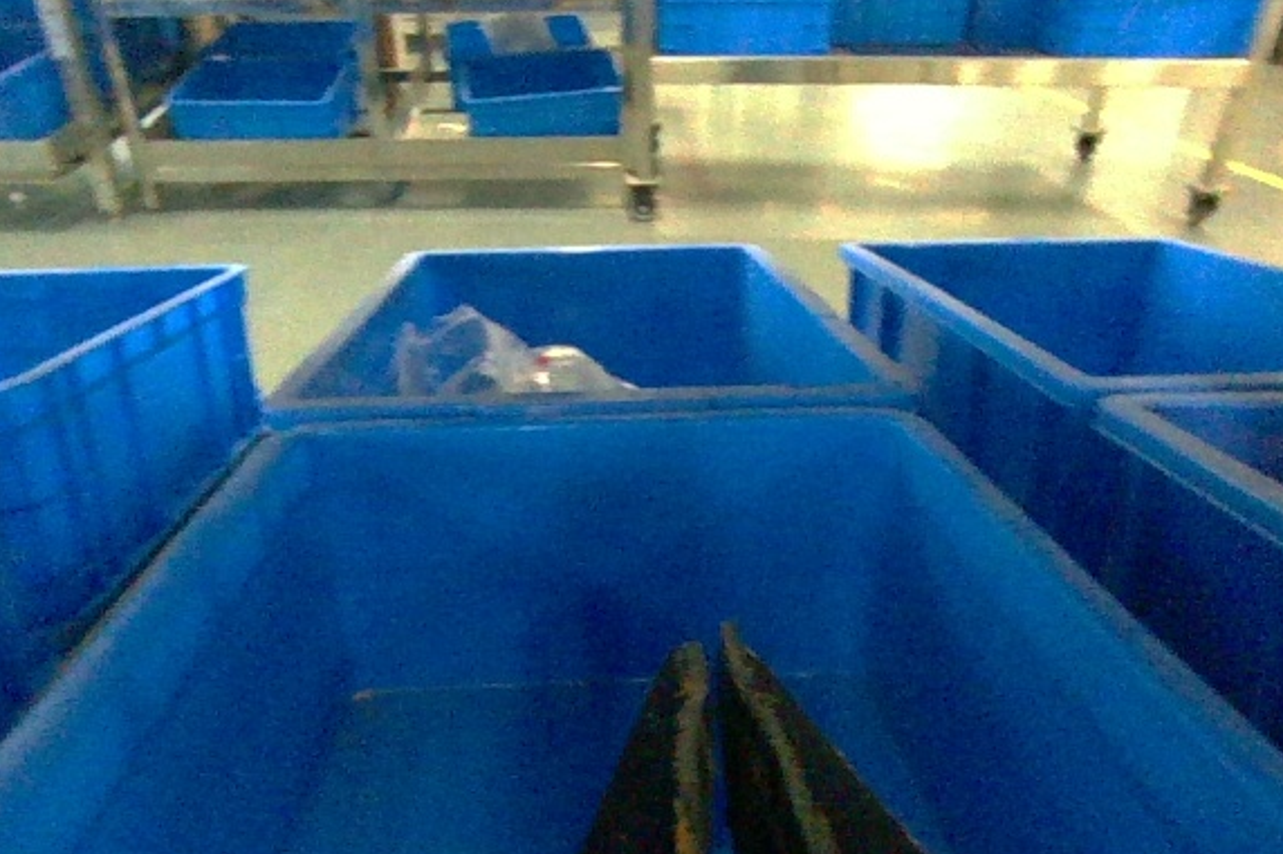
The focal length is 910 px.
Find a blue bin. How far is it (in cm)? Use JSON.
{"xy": [772, 341], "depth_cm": 76.0}
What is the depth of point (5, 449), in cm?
51.0
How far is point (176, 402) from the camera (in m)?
0.73
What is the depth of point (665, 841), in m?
0.07
